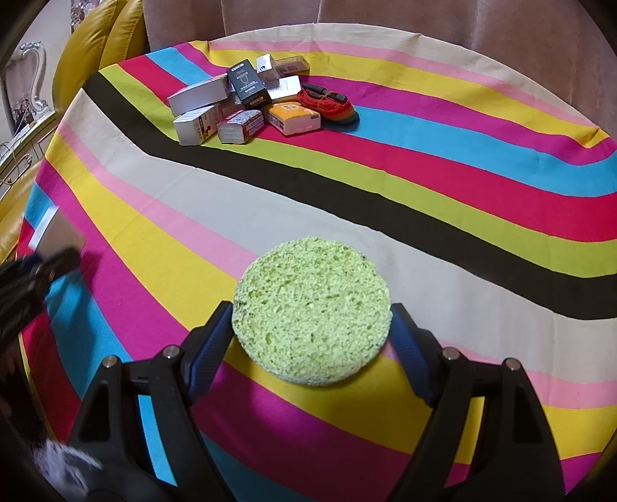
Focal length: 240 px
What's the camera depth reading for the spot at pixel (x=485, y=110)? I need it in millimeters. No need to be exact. 201 mm
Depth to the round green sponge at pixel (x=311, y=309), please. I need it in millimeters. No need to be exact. 101 mm
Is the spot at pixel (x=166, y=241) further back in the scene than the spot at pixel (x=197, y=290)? yes
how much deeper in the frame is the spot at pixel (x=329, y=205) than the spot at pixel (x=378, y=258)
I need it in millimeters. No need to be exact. 30 mm
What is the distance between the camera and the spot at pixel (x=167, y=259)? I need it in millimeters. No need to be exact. 140 mm
